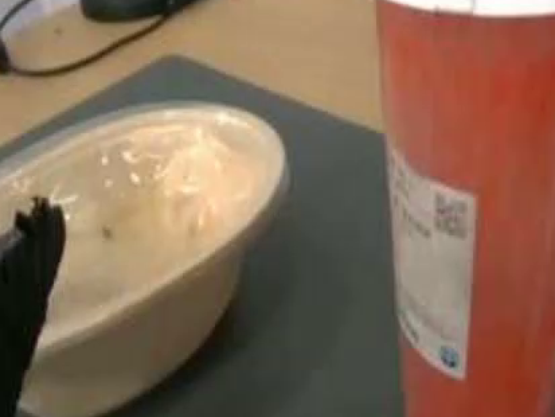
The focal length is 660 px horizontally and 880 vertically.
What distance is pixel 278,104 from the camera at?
56.2 cm or so.
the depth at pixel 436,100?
Maybe 18.7 cm.
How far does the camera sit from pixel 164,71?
Roughly 63.2 cm.
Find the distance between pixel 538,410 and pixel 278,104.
My estimate is 36.1 cm.
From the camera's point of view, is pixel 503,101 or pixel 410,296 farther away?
It's pixel 410,296.
